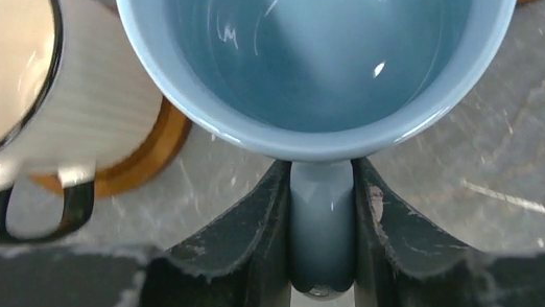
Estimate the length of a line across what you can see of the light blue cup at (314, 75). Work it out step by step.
Real size: about 6.9 cm
Opposite edges: (151, 75), (480, 75)
Size in the image = 480 - 151 = 329 px
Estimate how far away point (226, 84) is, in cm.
13.2
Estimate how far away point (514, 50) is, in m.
0.251
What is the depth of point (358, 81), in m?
0.139
